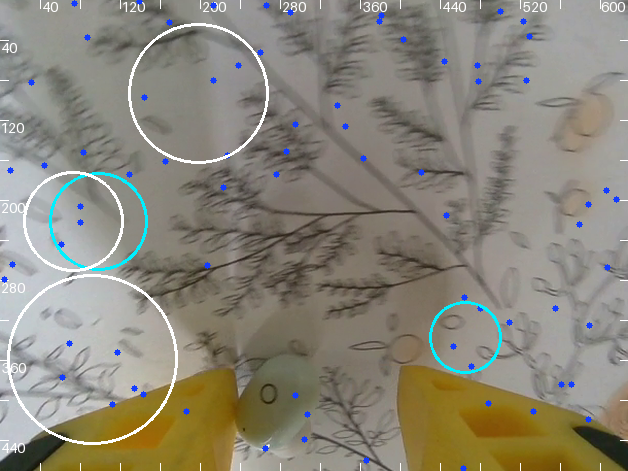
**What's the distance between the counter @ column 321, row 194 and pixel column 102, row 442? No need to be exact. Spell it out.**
Two inches.

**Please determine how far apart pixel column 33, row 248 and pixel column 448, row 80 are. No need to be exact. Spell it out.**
Three inches.

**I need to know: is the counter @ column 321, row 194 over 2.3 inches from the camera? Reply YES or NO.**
YES.

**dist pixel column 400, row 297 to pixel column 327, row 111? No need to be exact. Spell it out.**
Two inches.

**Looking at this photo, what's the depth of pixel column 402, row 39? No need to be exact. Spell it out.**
Three inches.

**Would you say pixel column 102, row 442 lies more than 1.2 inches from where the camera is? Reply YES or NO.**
YES.

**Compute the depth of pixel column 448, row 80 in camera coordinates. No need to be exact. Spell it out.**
Three inches.

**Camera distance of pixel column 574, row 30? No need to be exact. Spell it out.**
Three inches.

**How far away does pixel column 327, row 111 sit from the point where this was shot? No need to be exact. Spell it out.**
Three inches.

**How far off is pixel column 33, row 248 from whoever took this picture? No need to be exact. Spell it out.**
Three inches.

